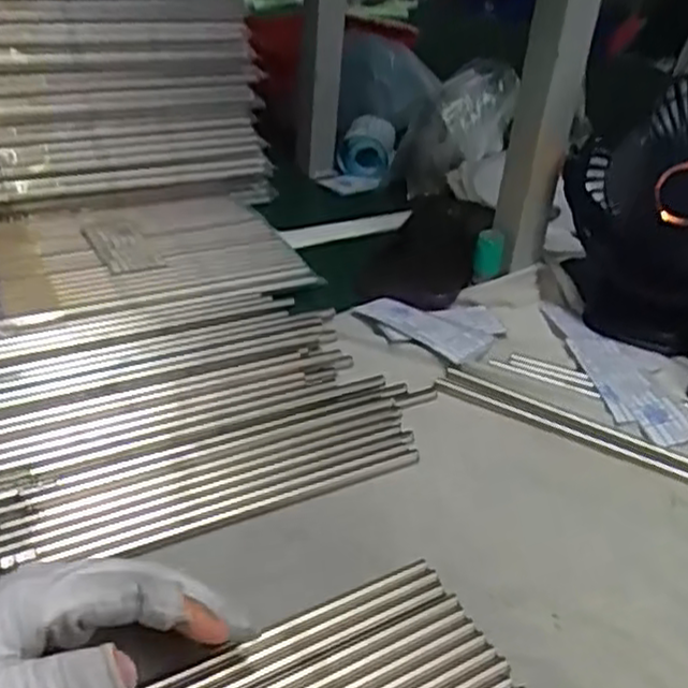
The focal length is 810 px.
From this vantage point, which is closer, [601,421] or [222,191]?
[601,421]

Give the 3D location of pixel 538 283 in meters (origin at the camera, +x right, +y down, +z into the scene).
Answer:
(0.158, -0.048, 0.656)

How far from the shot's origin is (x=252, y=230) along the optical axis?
709mm

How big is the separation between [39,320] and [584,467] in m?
0.37

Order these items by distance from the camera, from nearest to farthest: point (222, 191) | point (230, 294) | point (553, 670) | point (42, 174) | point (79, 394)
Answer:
point (553, 670), point (79, 394), point (230, 294), point (42, 174), point (222, 191)

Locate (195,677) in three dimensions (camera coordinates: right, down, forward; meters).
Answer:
(-0.063, 0.141, 0.333)

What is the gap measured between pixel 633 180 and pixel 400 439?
10.89 inches

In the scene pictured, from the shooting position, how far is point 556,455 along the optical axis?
487mm

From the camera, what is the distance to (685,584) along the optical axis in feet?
1.32

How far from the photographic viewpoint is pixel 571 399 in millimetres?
537

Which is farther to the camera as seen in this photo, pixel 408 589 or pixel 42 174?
pixel 42 174

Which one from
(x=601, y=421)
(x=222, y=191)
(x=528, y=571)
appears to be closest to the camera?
(x=528, y=571)

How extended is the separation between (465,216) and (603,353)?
247mm

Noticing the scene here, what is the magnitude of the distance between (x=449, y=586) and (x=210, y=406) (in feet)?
0.61

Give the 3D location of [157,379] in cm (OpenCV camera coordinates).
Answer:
(-11.4, 2.2, 49.5)

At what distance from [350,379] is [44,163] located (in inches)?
13.60

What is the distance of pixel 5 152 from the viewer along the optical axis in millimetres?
695

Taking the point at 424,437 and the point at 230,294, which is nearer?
the point at 424,437

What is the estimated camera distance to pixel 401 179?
89.0 cm

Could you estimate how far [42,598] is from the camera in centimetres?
28.5

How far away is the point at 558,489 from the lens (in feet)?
1.51

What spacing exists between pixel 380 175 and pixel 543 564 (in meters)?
0.58

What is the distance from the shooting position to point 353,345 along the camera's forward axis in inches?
22.82
